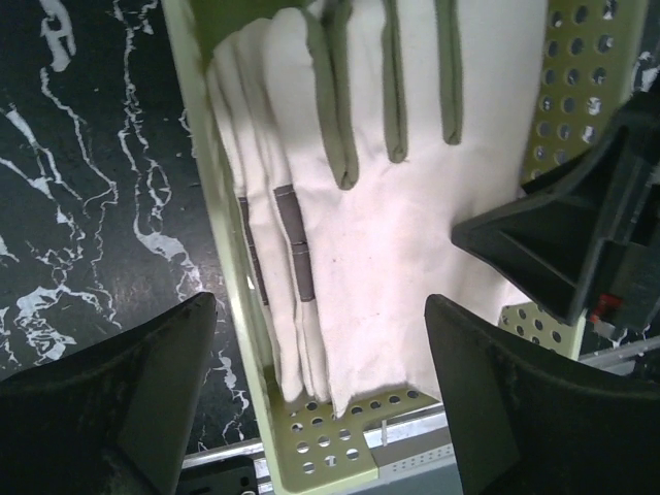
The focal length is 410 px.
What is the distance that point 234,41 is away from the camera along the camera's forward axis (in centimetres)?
18.4

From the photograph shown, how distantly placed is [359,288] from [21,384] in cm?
19.8

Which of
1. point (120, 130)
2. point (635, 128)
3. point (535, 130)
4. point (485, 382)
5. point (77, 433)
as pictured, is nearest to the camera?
point (77, 433)

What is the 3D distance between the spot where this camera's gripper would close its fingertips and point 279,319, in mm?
96

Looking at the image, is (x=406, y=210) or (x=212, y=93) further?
(x=406, y=210)

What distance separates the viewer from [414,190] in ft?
0.76

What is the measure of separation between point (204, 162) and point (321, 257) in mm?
88

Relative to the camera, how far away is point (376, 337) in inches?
10.45

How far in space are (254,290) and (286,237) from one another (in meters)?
0.04

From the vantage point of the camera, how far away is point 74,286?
24.2 cm

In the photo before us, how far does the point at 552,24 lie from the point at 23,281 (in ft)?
1.10

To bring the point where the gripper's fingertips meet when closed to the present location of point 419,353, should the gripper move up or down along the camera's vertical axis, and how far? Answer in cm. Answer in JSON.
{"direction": "down", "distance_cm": 4.8}

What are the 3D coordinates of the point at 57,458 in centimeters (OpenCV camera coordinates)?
(-4.2, 3.3, 6.4)

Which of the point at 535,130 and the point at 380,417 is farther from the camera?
the point at 380,417

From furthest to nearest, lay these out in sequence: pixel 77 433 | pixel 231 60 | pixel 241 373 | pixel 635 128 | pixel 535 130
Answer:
pixel 241 373, pixel 535 130, pixel 231 60, pixel 635 128, pixel 77 433

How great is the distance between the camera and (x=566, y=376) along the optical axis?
72 mm

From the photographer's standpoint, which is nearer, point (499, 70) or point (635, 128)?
point (635, 128)

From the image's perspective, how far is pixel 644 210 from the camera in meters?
0.15

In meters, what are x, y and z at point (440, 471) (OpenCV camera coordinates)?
(0.120, 0.223, 0.405)

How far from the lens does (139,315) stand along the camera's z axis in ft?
0.85

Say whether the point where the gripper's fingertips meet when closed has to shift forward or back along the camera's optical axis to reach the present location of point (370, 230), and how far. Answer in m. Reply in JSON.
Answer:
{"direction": "forward", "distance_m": 0.086}

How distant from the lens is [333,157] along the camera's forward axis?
0.653ft

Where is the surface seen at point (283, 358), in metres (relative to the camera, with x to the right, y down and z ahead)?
(-0.024, 0.067, 0.252)

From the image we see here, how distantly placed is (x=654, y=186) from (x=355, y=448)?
8.49 inches

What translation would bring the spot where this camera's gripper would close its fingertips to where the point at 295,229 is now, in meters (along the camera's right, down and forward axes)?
(-0.013, -0.030, 0.067)

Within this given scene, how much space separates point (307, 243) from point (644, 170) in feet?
0.48

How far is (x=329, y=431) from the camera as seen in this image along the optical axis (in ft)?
0.89
